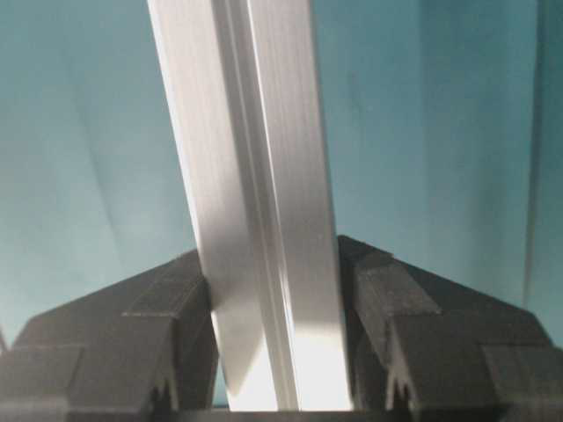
Question: Work out how far the rail at pixel (255,220) is from the camera's viewpoint. Use mm.
Answer: About 115 millimetres.

Question: Guess how far point (208,83) is from the lens. Use mm.
Answer: It's 104 millimetres away.

Question: What is the distance between the camera and point (552,148)? Use mm.
Answer: Depth: 409 millimetres.

Question: In this image, which is closer: point (60,149) or point (288,330)?
Answer: Point (288,330), it seems.

Question: Judging by depth only, is point (483,202) nearer to the viewer than point (272,247)?
Answer: No

Question: How much distance lies between the rail at pixel (255,220) and point (483,202), point to point? Use mm.
Answer: roughly 354 millimetres

Question: Estimate how far from the lens point (423,65) is. Use mm.
Answer: Approximately 394 millimetres.

